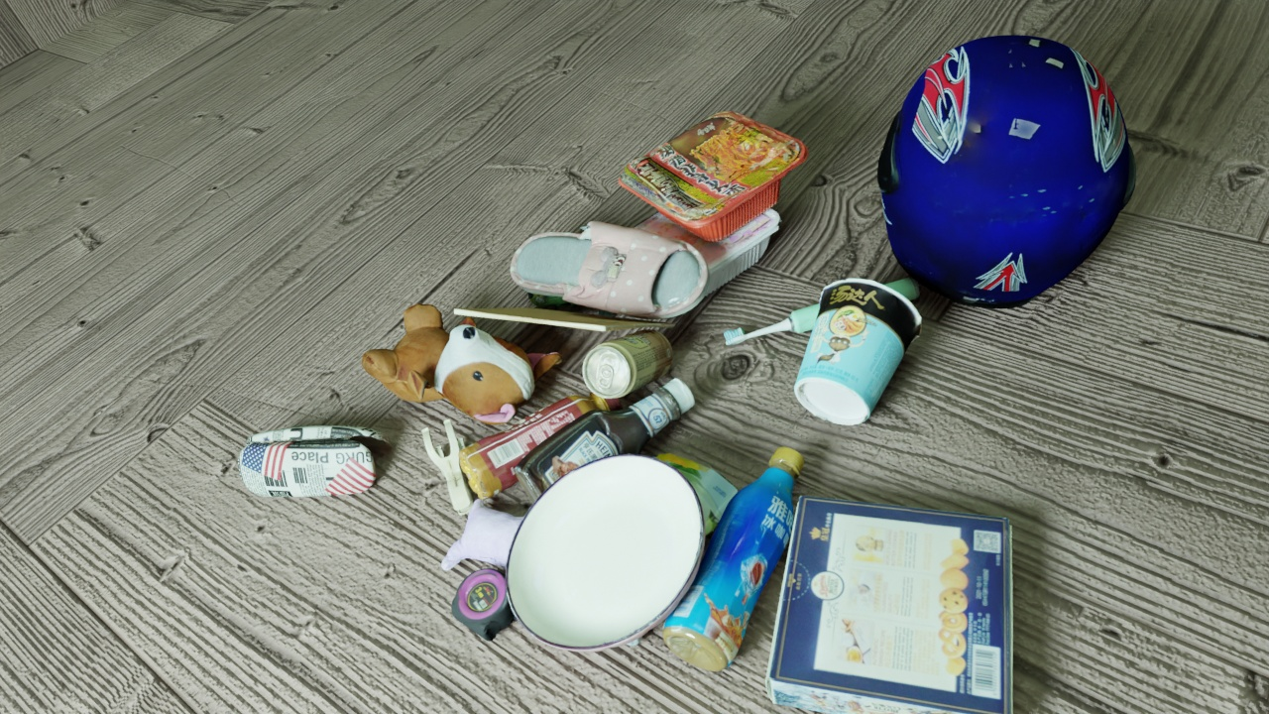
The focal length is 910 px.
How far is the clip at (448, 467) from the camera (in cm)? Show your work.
Edge pixels: (427, 428), (465, 515)
Real span ≈ 10.0 cm
Span in the image = √((465 − 427)² + (515 − 428)²) = 95 px
Distance from the camera = focal length × real span / span in the image = 910 × 10.0 / 95 = 95.8 cm
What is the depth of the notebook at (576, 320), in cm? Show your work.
Edge pixels: (454, 309), (662, 328)
Real span ≈ 23.7 cm
Span in the image = √((662 − 454)² + (328 − 309)²) = 209 px
Distance from the camera = focal length × real span / span in the image = 910 × 23.7 / 209 = 103.2 cm
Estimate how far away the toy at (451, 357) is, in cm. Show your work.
Edge pixels: (363, 353), (515, 411)
Real span ≈ 18.3 cm
Span in the image = √((515 − 363)² + (411 − 353)²) = 163 px
Distance from the camera = focal length × real span / span in the image = 910 × 18.3 / 163 = 102.2 cm
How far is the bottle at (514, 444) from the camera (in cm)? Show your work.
Edge pixels: (466, 479), (619, 403)
Real span ≈ 17.9 cm
Span in the image = √((619 − 466)² + (479 − 403)²) = 171 px
Distance from the camera = focal length × real span / span in the image = 910 × 17.9 / 171 = 95.3 cm
